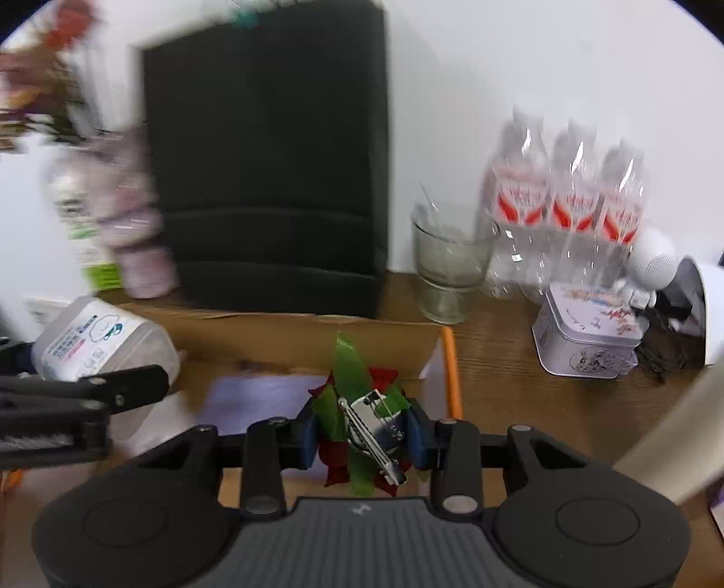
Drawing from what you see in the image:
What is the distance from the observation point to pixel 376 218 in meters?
0.28

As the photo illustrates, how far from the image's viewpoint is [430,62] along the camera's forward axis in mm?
258

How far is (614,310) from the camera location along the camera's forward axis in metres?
0.28

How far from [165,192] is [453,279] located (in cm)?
31.3

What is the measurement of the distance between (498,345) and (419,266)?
0.384ft

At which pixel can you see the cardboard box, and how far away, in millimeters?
[316,330], 270 millimeters

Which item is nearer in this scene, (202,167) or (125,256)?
(202,167)

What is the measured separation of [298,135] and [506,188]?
0.684ft

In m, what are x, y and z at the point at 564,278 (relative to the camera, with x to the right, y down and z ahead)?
(0.238, -0.056, 0.348)

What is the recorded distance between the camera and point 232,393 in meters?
0.28

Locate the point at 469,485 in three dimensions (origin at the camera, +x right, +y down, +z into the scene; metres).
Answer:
(0.022, 0.033, 0.062)

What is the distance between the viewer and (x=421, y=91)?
28.2cm

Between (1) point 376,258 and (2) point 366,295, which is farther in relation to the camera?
(2) point 366,295

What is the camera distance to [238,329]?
282mm

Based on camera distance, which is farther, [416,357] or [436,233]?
[436,233]

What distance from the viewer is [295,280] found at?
0.34 metres

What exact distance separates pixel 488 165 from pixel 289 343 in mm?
281

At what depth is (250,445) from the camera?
0.08 m
